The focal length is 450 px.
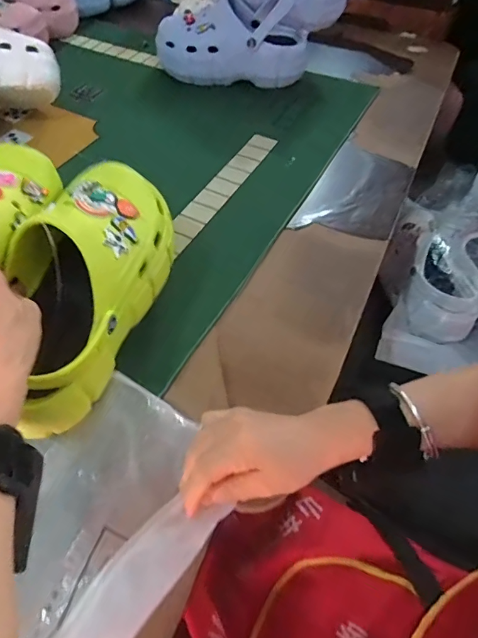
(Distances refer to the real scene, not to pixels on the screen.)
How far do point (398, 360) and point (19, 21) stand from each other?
3.092 feet

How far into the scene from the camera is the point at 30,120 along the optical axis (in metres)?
0.697

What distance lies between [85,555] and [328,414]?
0.722 feet

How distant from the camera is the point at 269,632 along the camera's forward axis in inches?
18.28

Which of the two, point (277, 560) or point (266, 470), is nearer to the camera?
point (266, 470)

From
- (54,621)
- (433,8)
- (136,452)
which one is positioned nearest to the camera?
(54,621)

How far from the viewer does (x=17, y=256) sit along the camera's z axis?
0.331m

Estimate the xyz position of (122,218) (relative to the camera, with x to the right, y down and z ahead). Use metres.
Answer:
(-0.104, -0.090, 0.384)

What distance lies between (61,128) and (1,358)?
1.863 feet

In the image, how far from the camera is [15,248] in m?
0.328

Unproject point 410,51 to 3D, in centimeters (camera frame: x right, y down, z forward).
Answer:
(38.2, -60.3, 99.5)

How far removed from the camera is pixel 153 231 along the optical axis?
407mm

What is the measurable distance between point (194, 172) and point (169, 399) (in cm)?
58.7

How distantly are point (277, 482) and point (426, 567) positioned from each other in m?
0.239

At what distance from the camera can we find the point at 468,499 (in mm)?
627

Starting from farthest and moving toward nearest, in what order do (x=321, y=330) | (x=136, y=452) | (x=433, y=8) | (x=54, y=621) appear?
(x=433, y=8) > (x=321, y=330) > (x=136, y=452) > (x=54, y=621)

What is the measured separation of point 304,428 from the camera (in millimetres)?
371

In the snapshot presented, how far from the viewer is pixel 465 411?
354 mm

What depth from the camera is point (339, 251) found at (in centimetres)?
55.9

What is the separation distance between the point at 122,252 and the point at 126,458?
0.177 metres

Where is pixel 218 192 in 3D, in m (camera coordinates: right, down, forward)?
(-0.029, -0.178, 0.609)

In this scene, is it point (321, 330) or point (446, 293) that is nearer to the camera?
point (321, 330)

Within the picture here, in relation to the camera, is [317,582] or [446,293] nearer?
[317,582]
